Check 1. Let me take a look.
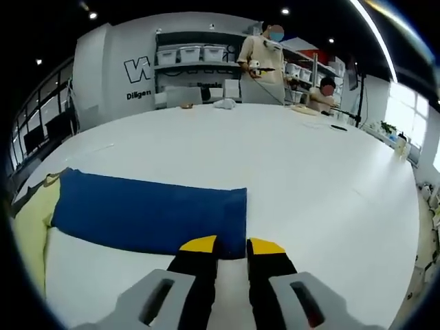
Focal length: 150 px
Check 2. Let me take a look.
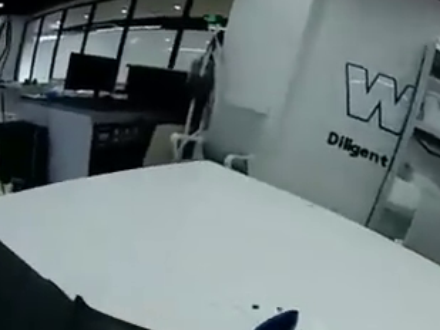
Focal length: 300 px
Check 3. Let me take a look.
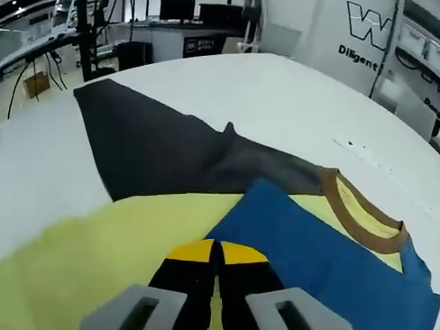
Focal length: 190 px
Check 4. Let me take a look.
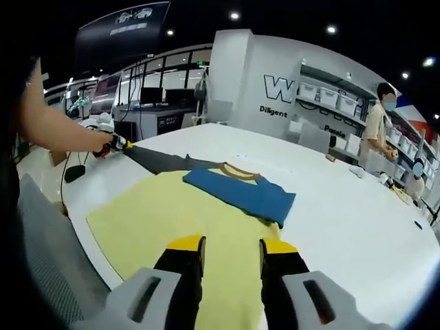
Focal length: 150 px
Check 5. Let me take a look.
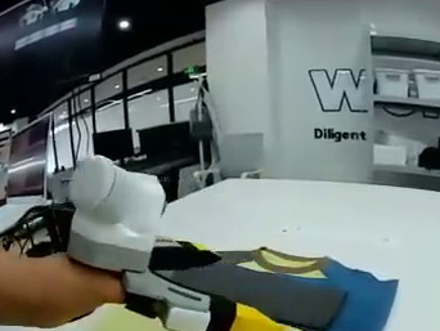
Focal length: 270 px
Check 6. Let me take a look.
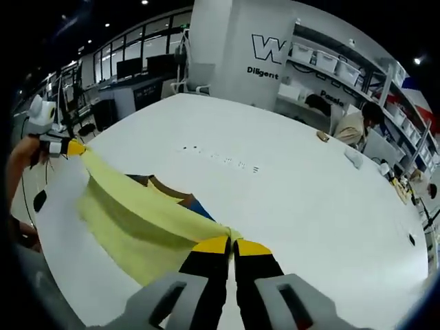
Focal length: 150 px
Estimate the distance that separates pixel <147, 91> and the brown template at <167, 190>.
216.2 centimetres
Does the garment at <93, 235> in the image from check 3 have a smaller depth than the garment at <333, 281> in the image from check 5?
yes
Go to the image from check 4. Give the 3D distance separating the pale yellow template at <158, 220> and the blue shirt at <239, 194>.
20.2 centimetres
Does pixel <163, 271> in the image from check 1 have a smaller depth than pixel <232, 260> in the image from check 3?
yes
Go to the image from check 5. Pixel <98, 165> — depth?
17.0 centimetres
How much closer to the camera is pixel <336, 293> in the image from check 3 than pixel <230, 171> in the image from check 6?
29.3 centimetres
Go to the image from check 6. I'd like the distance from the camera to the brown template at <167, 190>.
31.0 centimetres
